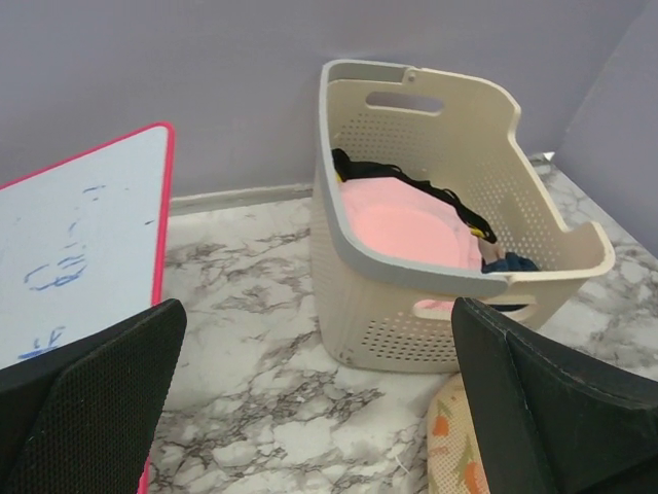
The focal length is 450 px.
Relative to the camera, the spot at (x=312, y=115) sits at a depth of 64 centimetres.
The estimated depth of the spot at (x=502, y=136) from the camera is 60 centimetres.
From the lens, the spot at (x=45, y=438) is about 8 centimetres away.
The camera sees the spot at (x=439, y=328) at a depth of 42 centimetres.
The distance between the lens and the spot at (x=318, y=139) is 47 centimetres.
